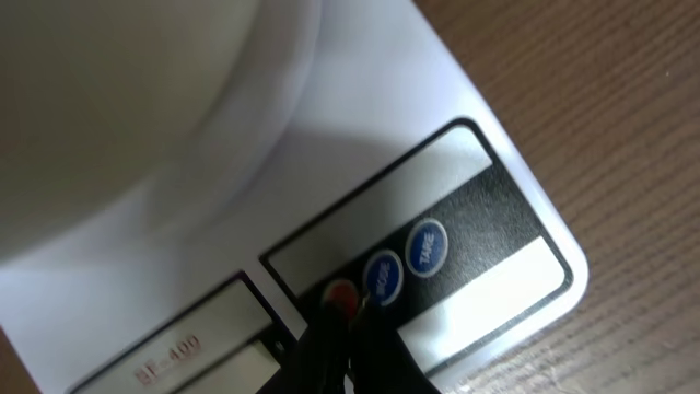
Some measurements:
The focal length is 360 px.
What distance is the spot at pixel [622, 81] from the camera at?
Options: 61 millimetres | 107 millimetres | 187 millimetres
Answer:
107 millimetres
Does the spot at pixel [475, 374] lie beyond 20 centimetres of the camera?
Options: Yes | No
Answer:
No
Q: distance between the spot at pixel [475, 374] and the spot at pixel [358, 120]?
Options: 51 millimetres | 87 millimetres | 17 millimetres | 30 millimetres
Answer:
87 millimetres
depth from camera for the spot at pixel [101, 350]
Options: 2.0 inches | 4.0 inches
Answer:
4.0 inches
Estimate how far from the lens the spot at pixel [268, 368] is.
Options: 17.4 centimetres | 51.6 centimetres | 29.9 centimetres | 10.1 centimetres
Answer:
10.1 centimetres
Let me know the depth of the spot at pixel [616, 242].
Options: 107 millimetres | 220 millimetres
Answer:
107 millimetres
